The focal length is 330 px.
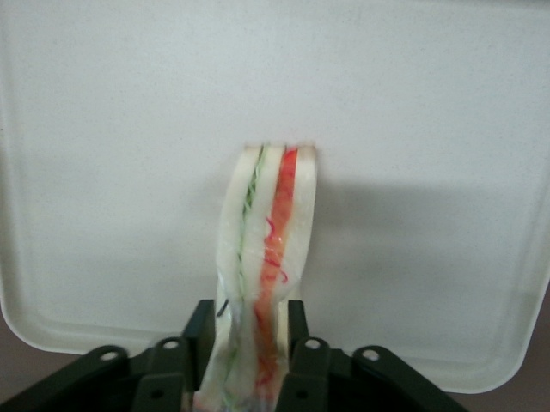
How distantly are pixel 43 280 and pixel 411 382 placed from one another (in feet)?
0.853

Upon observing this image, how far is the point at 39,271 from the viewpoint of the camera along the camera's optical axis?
0.801 ft

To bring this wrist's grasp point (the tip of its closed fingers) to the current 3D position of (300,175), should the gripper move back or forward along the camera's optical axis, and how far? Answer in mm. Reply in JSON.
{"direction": "forward", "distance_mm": 21}

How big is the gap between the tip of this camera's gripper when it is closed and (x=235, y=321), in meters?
0.009

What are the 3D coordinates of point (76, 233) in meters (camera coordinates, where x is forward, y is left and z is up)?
(0.235, 0.142, -0.016)

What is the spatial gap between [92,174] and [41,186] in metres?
0.038

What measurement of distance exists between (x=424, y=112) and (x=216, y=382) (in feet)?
0.628

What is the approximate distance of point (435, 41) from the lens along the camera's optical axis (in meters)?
0.193

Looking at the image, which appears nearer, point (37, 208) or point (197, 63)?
point (197, 63)

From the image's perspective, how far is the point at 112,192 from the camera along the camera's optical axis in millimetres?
226

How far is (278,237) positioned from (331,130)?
81 mm

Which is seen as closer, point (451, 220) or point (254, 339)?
point (254, 339)

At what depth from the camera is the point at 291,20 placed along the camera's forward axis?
195mm

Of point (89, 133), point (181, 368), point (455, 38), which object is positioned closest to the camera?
point (181, 368)

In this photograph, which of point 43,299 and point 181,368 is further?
point 43,299

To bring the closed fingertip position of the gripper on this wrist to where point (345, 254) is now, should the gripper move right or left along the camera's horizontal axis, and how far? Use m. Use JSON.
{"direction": "right", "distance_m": 0.058}

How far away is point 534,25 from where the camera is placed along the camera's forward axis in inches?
7.41

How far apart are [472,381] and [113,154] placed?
302 mm

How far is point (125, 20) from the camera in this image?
0.652ft

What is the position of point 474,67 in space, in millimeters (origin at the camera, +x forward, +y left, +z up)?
(195, -116, 85)

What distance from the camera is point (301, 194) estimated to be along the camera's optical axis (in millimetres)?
180

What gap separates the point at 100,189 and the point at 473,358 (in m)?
0.292

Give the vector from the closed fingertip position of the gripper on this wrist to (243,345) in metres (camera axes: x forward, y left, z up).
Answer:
(0.000, 0.004, -0.014)

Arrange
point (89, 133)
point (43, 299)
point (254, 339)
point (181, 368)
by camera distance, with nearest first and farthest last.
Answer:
point (181, 368) < point (254, 339) < point (89, 133) < point (43, 299)

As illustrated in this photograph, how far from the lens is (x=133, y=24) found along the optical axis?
0.654ft

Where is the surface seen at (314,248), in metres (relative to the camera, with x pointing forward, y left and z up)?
(0.228, -0.026, -0.026)

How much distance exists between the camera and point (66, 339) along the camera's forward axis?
25.5 centimetres
